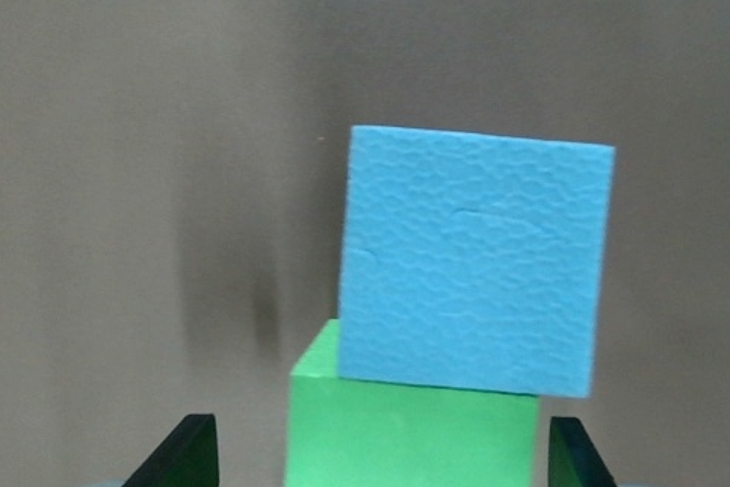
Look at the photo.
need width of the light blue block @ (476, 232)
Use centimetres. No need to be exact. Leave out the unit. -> 6
